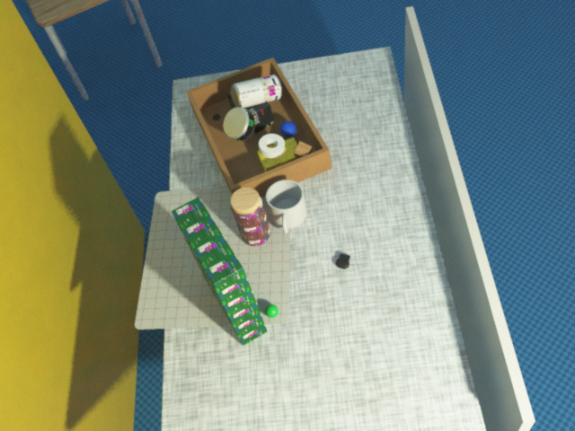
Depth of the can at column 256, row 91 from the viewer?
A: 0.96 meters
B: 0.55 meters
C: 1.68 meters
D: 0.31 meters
C
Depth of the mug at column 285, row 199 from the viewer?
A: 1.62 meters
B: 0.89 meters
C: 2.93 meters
A
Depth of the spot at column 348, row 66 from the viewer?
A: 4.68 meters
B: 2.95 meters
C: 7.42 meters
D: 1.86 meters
D
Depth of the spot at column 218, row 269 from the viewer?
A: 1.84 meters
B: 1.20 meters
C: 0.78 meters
B
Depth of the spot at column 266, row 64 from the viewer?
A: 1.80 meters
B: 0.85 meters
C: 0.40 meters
A
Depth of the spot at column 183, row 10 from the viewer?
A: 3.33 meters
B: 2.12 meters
A
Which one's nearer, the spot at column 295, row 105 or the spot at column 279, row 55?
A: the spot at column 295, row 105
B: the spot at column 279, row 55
A
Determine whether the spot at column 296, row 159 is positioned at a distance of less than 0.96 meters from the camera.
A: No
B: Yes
A
